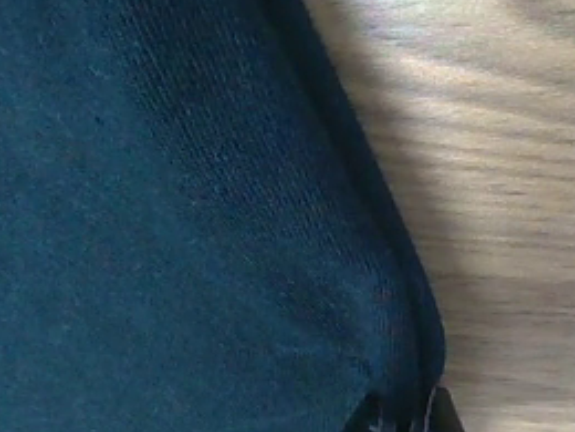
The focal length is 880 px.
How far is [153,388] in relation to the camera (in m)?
0.164

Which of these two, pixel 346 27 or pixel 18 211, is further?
pixel 18 211

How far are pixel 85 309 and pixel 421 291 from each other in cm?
5.8

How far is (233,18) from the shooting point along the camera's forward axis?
0.339 ft

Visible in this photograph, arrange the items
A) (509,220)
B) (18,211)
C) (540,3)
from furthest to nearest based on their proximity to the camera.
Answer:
(18,211) → (509,220) → (540,3)

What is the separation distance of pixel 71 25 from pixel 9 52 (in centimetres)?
1.1

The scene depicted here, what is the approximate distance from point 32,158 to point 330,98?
0.149 ft

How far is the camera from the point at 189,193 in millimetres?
122

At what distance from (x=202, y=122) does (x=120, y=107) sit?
0.011 meters

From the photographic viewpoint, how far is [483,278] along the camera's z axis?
12.6 cm

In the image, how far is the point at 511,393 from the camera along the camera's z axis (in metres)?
0.145

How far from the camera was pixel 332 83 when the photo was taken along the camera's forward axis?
107mm

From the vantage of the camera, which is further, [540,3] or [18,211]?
[18,211]

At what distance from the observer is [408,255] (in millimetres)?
124

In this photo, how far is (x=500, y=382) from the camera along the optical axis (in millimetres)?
144

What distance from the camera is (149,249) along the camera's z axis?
0.442 ft

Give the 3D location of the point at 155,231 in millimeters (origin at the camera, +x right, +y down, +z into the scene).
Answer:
(-18, 2, 131)

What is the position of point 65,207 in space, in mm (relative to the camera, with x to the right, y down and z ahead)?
(-31, -1, 134)

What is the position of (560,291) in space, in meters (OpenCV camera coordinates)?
(0.040, 0.011, 0.123)

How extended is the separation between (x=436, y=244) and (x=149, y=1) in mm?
50

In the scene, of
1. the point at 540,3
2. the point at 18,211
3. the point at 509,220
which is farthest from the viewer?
the point at 18,211
